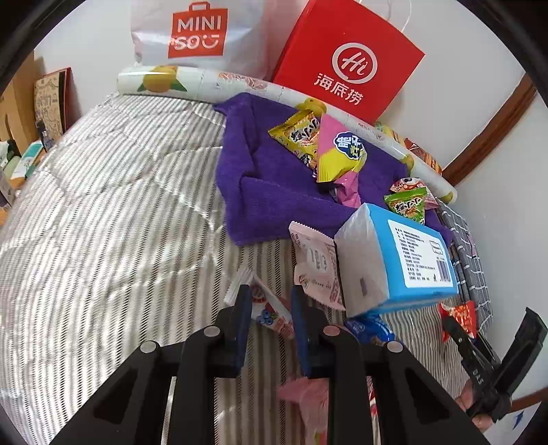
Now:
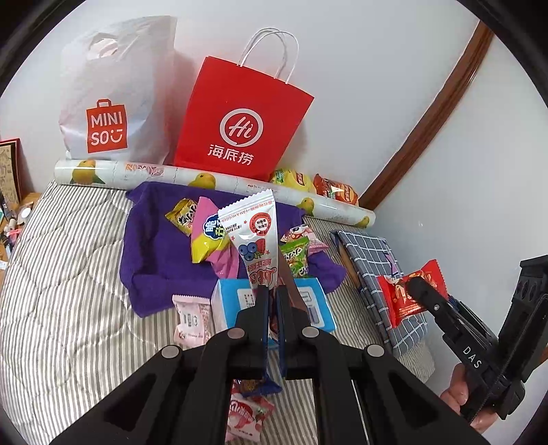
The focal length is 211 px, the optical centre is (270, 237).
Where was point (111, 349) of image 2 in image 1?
[177, 293]
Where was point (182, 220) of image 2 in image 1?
[295, 135]
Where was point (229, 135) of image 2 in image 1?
[342, 68]
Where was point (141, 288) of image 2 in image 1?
[249, 199]
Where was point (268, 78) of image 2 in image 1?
[384, 22]
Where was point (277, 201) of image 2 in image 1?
[383, 149]
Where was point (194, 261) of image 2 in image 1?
[320, 179]
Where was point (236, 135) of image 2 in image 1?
[349, 69]
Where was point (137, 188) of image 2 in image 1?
[231, 99]
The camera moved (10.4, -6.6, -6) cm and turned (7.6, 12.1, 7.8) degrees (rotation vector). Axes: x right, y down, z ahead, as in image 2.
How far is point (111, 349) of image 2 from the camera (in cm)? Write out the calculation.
Same point in image 1: (177, 293)
Lens distortion: too large to triangulate
Depth by eye ≈ 16.9 cm
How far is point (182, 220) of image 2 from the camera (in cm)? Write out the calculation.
Same point in image 1: (295, 135)
Lens distortion: too large to triangulate
Depth by eye ≈ 31.7 cm
